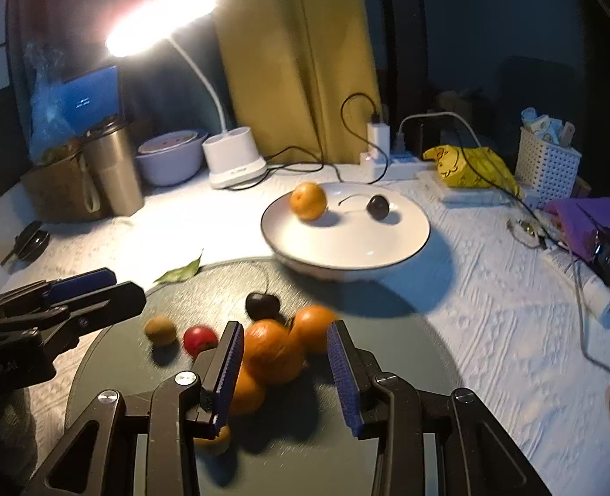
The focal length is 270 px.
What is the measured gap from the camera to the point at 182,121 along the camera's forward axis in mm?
496

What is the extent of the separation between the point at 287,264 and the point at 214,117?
1.139 ft

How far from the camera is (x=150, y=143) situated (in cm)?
44.8

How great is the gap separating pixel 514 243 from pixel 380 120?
0.288 m

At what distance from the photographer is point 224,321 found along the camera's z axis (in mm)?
213

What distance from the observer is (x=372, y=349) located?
0.606 feet

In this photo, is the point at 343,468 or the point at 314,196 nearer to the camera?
the point at 343,468

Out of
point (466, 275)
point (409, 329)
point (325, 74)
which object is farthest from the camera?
point (325, 74)

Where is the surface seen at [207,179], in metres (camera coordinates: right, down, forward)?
(-0.180, -0.130, 0.470)

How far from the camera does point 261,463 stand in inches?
4.80

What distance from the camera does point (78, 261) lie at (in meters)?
0.291

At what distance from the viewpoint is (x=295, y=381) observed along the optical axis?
169 millimetres

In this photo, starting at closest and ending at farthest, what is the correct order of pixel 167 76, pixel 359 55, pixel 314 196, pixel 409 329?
pixel 409 329
pixel 314 196
pixel 359 55
pixel 167 76

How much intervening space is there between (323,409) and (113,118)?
1.536 feet

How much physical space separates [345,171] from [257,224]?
0.205 metres

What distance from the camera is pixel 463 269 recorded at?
0.242m

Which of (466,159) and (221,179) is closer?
(466,159)

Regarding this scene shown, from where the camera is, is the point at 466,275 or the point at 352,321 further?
the point at 466,275

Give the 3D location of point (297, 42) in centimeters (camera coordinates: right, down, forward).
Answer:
(-0.6, -32.7, 33.6)

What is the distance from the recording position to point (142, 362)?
179 millimetres

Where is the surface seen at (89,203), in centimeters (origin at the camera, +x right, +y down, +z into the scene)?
(-35.1, -7.8, 33.3)

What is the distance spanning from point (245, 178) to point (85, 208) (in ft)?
0.989

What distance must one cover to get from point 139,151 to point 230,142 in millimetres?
177
